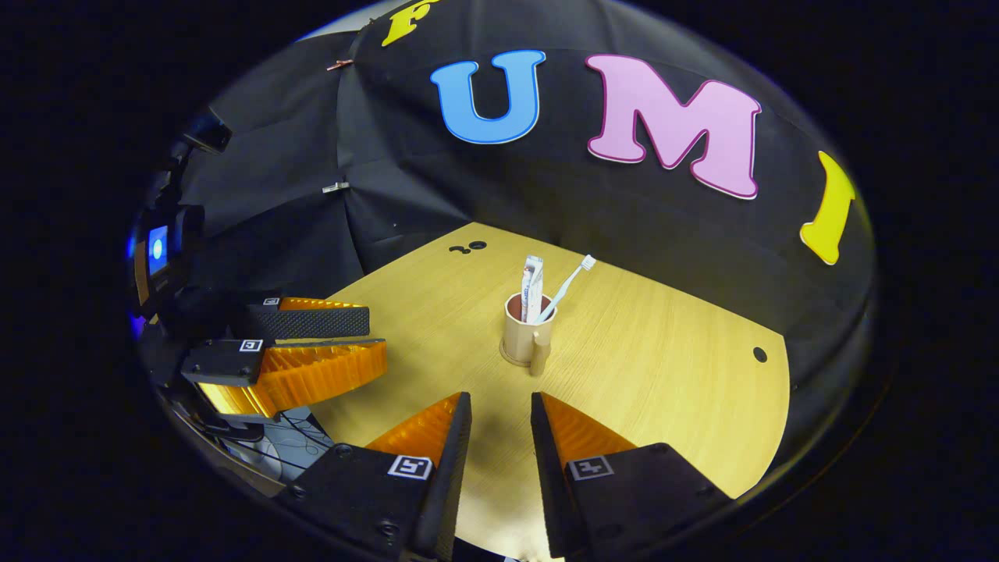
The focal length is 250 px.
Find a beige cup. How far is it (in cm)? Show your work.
Position in the image: (525, 344)
Edges: (504, 329), (550, 338)
Apparent size = sqrt((550 - 504)^2 + (338 - 329)^2) = 47 px
Physical size: about 7.0 cm
Distance from the camera = focal length * physical size / apparent size = 250 * 7.0 / 47 = 37.2 cm
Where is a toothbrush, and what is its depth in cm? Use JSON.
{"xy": [546, 313], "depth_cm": 36.3}
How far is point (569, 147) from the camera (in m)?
0.448
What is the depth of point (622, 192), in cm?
46.0
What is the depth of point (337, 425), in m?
0.293
